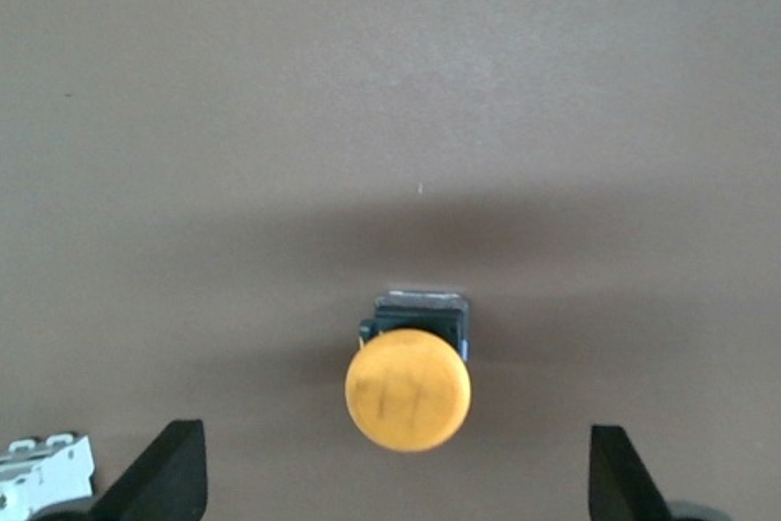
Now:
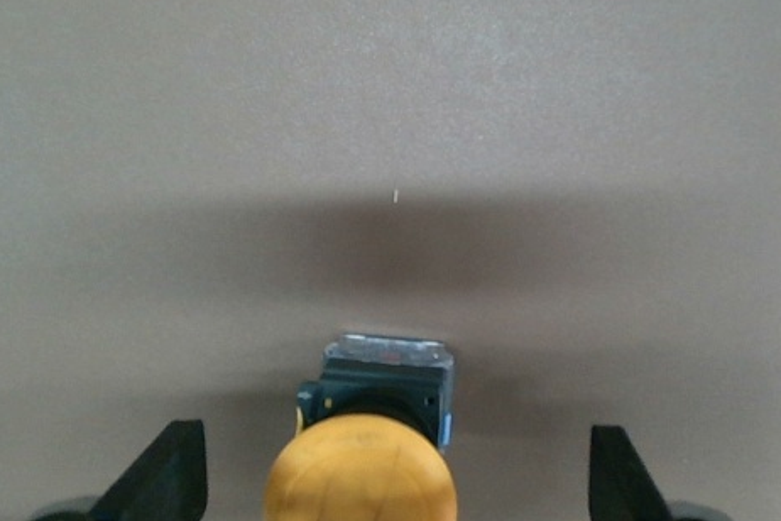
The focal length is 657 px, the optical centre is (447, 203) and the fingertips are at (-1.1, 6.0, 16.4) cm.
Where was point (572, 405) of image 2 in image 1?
[558, 336]
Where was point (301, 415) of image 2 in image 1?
[362, 340]
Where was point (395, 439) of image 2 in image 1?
[428, 343]
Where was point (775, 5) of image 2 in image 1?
[695, 27]
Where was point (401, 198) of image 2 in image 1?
[424, 190]
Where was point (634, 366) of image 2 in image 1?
[603, 306]
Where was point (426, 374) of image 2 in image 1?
[448, 313]
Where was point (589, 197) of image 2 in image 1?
[563, 183]
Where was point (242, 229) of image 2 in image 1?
[307, 220]
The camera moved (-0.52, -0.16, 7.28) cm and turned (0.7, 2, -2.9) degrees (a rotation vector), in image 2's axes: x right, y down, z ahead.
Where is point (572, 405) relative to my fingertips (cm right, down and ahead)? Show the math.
Match in image 1: (558, 336)
Lens distortion: small
Without the rotation = (558, 336) rotated by (-0.7, -2, 2.9) degrees = (528, 349)
Disparity in y = 349 - 405 = -56 px
Pixels from centre = 349 - 203 = 146 px
Depth = (focal length · move down - pixels from centre · move ahead) / disparity = (657 · (-0.16) - 146 · 7.28) / (-56) = (-105.12 - 1062.88) / (-56) = -1168 / (-56) = 20.9 cm
Right of the camera = (x - centre x) · depth / focal length = (572 - 447) · 20.9 / 657 = 4.0 cm
Down from the camera = (y - centre y) · depth / focal length = (405 - 203) · 20.9 / 657 = 6.4 cm
From the fingertips = (right, down, depth) - fingertips = (4.0, 6.4, 20.9) - (-1.1, 6.0, 16.4) = (5.1, 0.4, 4.5) cm
Between the fingers? no
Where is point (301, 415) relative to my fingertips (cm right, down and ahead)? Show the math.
Match in image 1: (362, 340)
Lens distortion: small
Without the rotation = (362, 340) rotated by (-0.7, -2, 2.9) degrees = (331, 344)
Disparity in y = 344 - 415 = -71 px
Pixels from centre = 344 - 203 = 141 px
Depth = (focal length · move down - pixels from centre · move ahead) / disparity = (657 · (-0.16) - 141 · 7.28) / (-71) = (-105.12 - 1026.48) / (-71) = -1131.6 / (-71) = 15.9 cm
Right of the camera = (x - centre x) · depth / focal length = (301 - 447) · 15.9 / 657 = -3.5 cm
Down from the camera = (y - centre y) · depth / focal length = (415 - 203) · 15.9 / 657 = 5.1 cm
From the fingertips = (right, down, depth) - fingertips = (-3.5, 5.1, 15.9) - (-1.1, 6.0, 16.4) = (-2.4, -0.9, -0.5) cm
Between the fingers? maybe
